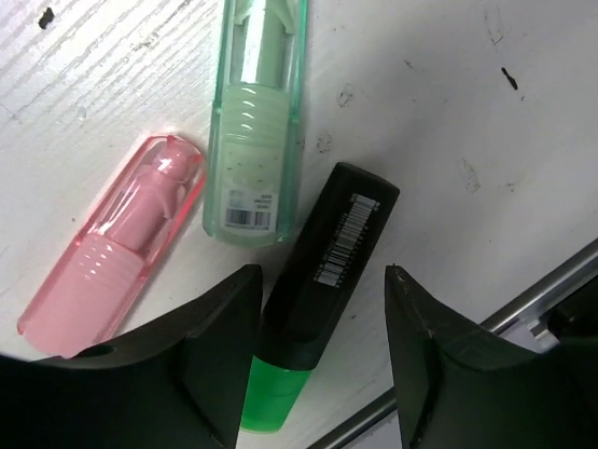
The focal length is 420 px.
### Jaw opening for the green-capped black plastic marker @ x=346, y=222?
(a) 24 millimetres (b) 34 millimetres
(a) 24 millimetres

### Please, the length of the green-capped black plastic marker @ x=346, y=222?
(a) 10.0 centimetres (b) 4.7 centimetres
(a) 10.0 centimetres

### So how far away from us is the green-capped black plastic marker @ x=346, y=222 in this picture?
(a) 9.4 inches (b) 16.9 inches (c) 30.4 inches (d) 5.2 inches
(d) 5.2 inches

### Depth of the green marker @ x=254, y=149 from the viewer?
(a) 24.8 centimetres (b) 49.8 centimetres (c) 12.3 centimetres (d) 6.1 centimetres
(c) 12.3 centimetres

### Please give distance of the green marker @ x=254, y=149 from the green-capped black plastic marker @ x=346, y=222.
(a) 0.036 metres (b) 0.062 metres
(a) 0.036 metres

